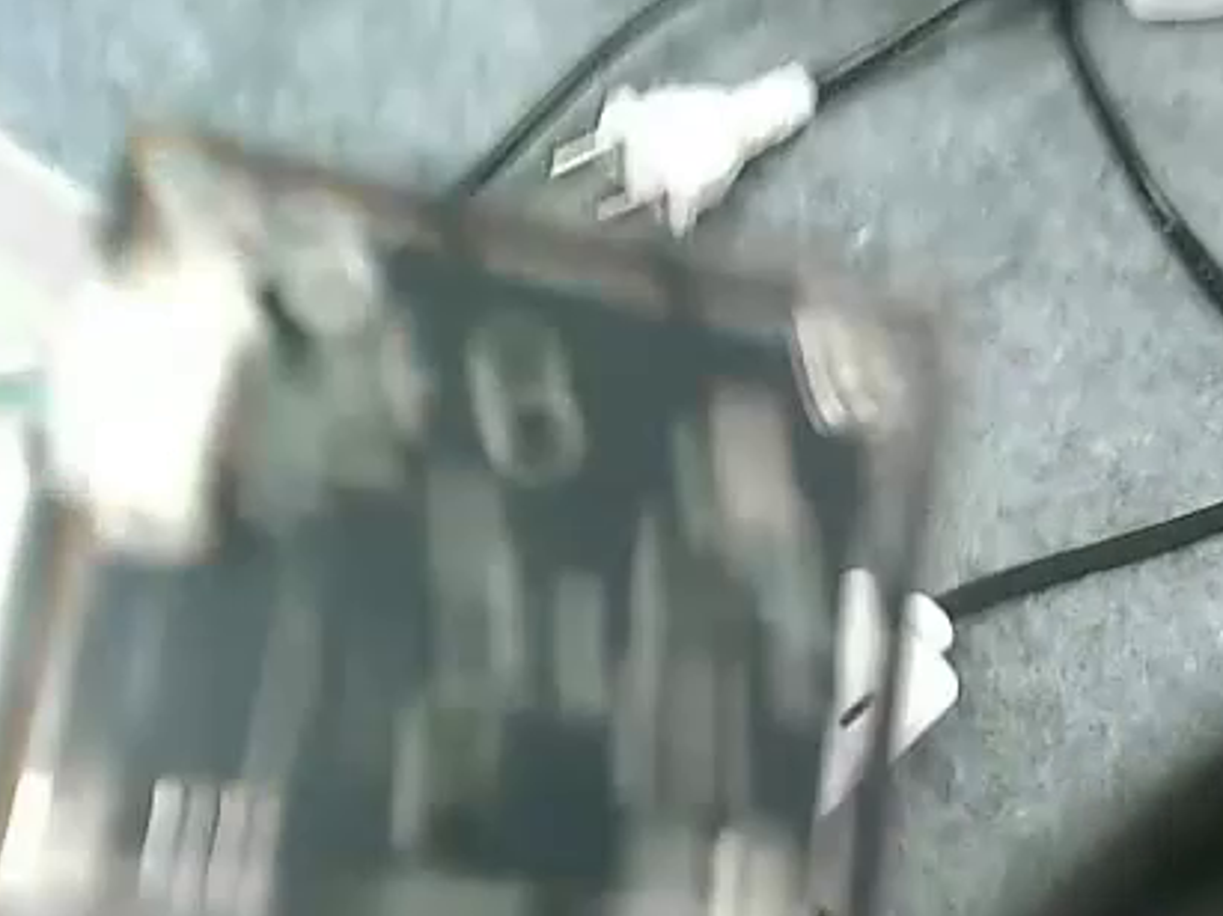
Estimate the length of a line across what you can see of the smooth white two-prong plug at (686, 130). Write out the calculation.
True size ≈ 2.2 cm
Edges: (652, 91), (733, 182)
Apparent size = √((733 − 652)² + (182 − 91)²) = 122 px
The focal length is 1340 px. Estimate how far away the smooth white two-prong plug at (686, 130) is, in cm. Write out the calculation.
Distance = focal length × true size ÷ apparent size = 1340 × 2.2 ÷ 122 = 24.2 cm
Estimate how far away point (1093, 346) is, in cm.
24.5
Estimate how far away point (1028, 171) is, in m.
0.25
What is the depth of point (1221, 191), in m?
0.26
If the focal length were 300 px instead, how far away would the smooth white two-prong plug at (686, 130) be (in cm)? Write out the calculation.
Distance = focal length × true size ÷ apparent size = 300 × 2.2 ÷ 122 = 5.4 cm
